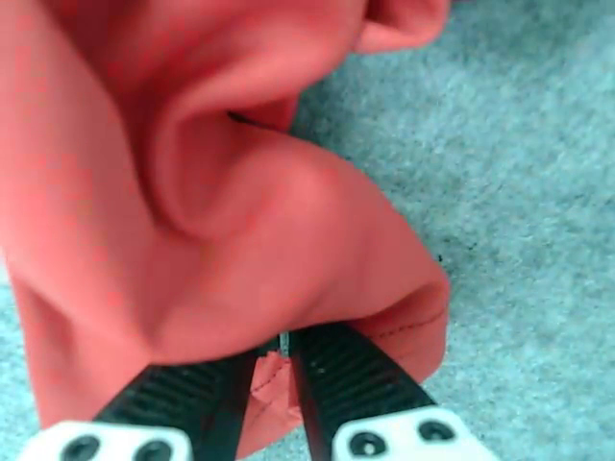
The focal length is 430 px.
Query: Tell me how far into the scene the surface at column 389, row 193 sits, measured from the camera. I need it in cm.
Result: 12.0 cm
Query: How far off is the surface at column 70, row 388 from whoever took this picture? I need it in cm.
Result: 12.3 cm
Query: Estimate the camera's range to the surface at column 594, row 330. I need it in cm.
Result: 13.5 cm
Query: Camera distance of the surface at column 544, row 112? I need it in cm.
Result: 11.3 cm
